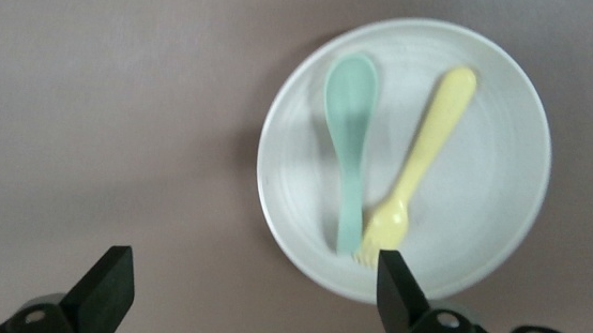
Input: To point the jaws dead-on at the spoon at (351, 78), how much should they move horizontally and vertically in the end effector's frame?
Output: Right 55 mm; up 77 mm
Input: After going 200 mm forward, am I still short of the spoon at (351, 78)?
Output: No
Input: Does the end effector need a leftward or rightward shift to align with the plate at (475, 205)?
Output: Right
